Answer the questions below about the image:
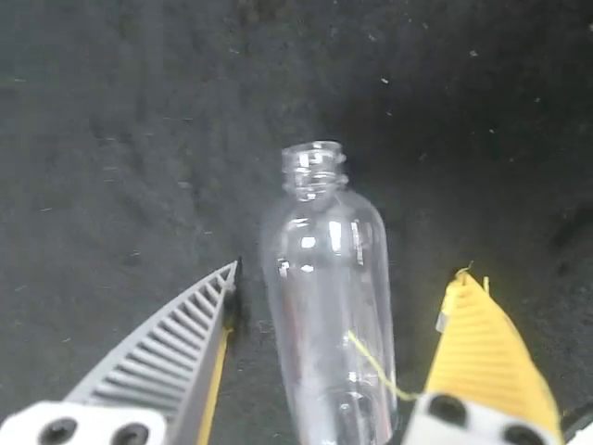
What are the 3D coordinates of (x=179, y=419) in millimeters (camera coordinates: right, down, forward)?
(-20, 38, 79)

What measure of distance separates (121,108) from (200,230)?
55mm

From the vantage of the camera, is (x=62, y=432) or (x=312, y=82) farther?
(x=312, y=82)

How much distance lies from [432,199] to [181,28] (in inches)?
4.22

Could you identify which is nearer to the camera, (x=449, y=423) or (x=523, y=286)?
(x=449, y=423)

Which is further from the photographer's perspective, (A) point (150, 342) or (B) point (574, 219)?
(B) point (574, 219)

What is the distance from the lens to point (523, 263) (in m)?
0.152

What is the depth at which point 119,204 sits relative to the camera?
6.83 inches

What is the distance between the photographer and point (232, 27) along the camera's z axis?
0.474 ft

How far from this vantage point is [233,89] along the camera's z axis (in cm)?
15.0

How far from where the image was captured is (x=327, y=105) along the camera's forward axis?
146 millimetres

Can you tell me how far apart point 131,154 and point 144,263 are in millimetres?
47

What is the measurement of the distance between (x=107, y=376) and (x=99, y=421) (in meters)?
0.015

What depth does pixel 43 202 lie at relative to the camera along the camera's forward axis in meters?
0.180

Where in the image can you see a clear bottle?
(329, 307)

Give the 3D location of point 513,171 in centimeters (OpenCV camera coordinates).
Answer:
(7.7, -1.6, 14.2)

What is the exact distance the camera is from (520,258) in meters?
0.151

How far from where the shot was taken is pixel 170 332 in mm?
102
